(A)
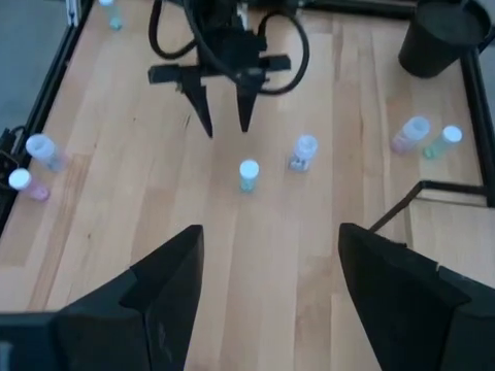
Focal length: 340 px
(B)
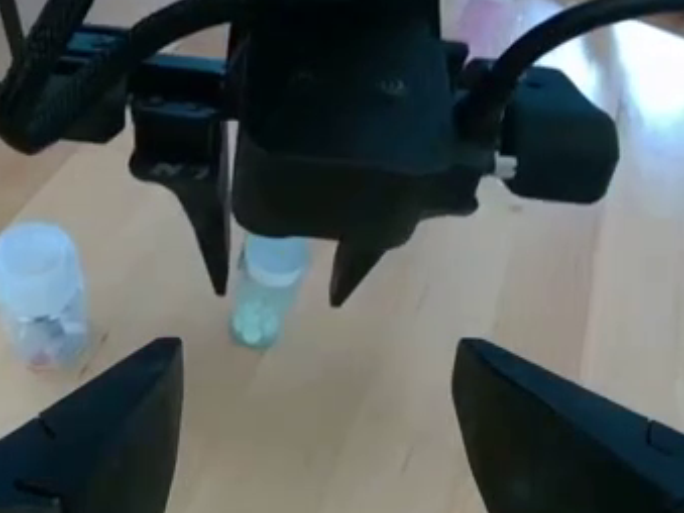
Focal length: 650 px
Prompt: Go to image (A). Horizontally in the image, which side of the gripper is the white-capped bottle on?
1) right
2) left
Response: 2)

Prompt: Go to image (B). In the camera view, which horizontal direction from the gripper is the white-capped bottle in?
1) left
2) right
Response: 1)

